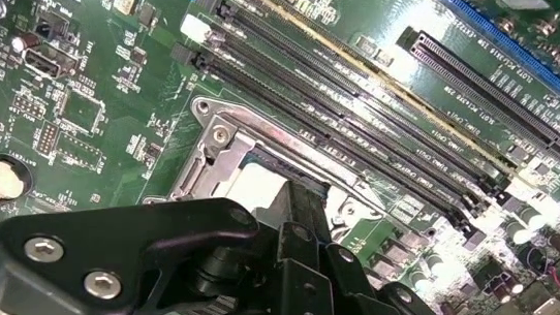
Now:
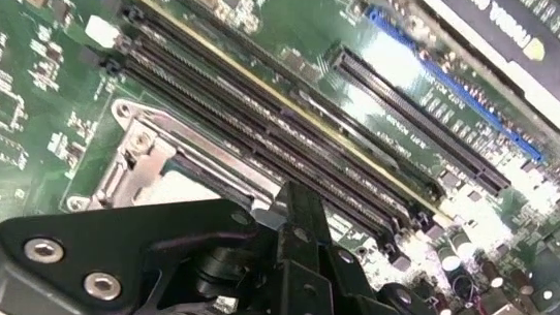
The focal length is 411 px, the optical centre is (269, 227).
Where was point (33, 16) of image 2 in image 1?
[120, 22]
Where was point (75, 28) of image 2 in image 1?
[160, 31]
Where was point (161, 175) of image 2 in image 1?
[240, 168]
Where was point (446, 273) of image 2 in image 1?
[516, 247]
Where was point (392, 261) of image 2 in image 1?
[468, 237]
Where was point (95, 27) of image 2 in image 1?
[190, 24]
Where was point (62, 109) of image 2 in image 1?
[142, 111]
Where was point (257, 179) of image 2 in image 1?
[331, 166]
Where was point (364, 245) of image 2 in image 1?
[433, 225]
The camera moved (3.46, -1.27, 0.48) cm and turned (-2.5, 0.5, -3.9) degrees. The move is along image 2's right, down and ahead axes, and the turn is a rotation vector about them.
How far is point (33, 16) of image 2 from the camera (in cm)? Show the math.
Match in image 1: (120, 22)
Lens distortion: small
With the camera's turn undone = (120, 22) rotated by (2.5, -0.5, 3.9) degrees = (128, -12)
Parallax in x = 128 - 33 = 95 px
Pixels from centre = 128 - 269 = -141 px
Depth = (focal length × move right - pixels from centre × move ahead) / parallax = (411 × 3.46 - (-141) × 0.48) / 95 = (1422.06 - (-67.68)) / 95 = 1489.74 / 95 = 15.7 cm
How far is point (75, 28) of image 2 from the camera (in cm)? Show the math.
Match in image 1: (160, 31)
Lens distortion: small
With the camera's turn undone = (160, 31) rotated by (2.5, -0.5, 3.9) degrees = (168, 1)
Parallax in x = 168 - 75 = 93 px
Pixels from centre = 168 - 269 = -101 px
Depth = (focal length × move right - pixels from centre × move ahead) / parallax = (411 × 3.46 - (-101) × 0.48) / 93 = (1422.06 - (-48.48)) / 93 = 1470.54 / 93 = 15.8 cm
